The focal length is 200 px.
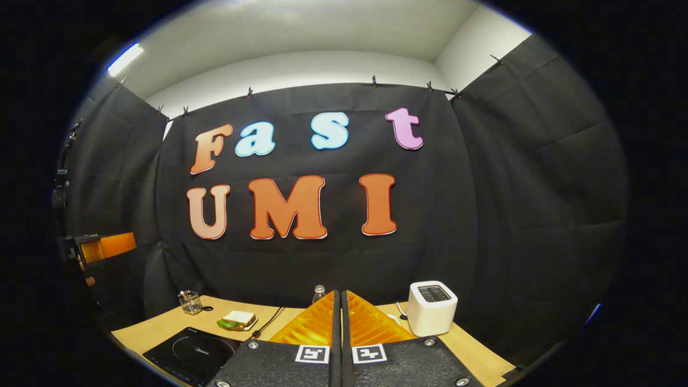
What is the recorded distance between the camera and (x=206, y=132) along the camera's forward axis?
846 mm

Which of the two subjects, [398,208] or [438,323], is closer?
[438,323]

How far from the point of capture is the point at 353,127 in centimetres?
95.2

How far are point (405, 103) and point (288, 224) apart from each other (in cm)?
101.8

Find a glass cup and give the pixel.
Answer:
[190, 301]

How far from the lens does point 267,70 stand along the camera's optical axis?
124.4 cm

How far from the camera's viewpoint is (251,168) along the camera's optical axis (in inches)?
32.77

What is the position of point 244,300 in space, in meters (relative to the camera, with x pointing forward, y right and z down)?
(0.717, -0.483, 0.581)

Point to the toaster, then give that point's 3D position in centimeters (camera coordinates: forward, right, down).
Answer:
(432, 308), at (38.3, 23.3, 33.2)

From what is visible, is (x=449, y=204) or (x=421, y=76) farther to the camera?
(x=421, y=76)

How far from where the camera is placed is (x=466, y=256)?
77.8 centimetres

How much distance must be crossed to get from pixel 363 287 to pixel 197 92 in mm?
2000

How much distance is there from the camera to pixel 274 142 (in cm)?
88.1

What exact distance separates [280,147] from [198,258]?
2.486ft

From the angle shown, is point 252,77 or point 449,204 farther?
point 252,77

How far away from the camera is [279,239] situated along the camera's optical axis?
78.0 centimetres

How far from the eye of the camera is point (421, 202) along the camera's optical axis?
84.9cm

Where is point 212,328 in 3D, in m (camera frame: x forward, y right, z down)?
(0.375, -0.436, 0.498)

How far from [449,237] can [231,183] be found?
1.07 metres

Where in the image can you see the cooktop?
(194, 355)

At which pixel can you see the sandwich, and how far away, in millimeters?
(237, 319), 435 millimeters
